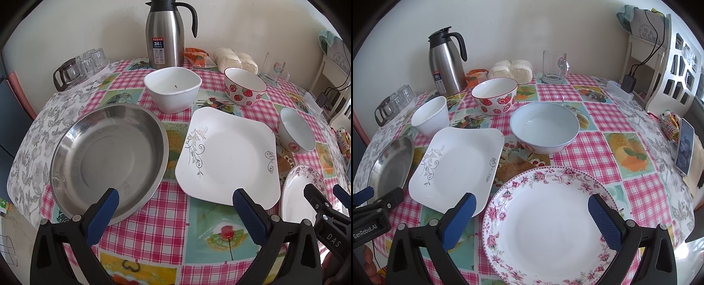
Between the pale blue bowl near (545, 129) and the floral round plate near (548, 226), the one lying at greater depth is the pale blue bowl.
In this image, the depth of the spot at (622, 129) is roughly 0.284 m.
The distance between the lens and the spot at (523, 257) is 0.138 m.
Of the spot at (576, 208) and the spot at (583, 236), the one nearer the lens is the spot at (583, 236).
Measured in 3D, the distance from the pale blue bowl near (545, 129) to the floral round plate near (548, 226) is 0.164 m.
